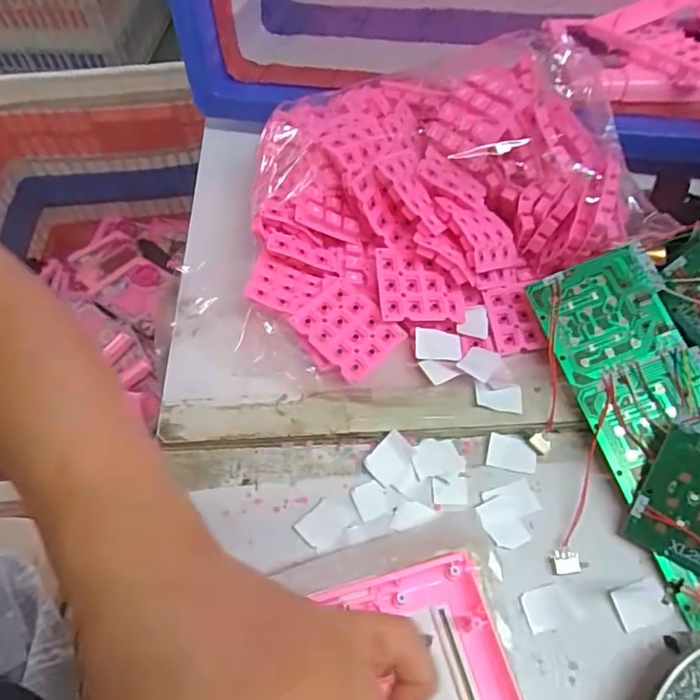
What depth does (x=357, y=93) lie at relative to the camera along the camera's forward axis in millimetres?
405

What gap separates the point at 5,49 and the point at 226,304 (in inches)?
70.77

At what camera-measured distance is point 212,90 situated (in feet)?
1.547

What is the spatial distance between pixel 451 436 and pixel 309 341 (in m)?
0.107

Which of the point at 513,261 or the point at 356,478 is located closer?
the point at 356,478

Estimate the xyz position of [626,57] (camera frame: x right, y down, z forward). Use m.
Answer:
(0.229, -0.242, 0.455)

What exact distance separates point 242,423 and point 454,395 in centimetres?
13.4

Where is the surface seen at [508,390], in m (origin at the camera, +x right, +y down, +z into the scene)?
(0.100, 0.026, 0.349)

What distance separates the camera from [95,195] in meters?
1.284

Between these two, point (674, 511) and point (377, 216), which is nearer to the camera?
point (674, 511)

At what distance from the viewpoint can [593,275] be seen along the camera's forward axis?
13.46 inches

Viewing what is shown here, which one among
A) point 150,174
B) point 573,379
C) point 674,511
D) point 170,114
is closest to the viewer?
point 674,511

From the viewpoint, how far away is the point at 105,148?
1.152 meters

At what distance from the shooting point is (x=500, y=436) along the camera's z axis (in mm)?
339

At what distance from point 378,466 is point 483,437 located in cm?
6.9

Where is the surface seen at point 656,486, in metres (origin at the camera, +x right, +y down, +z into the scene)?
(0.165, 0.074, 0.296)

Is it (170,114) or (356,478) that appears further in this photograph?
(170,114)

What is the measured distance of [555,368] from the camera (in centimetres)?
34.5

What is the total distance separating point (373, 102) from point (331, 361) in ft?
0.644

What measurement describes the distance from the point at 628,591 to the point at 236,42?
0.523 metres

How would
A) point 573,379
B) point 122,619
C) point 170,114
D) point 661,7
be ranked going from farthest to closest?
point 170,114 > point 661,7 > point 573,379 > point 122,619

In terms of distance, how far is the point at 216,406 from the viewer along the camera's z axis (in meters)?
0.348

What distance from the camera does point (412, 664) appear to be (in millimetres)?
203
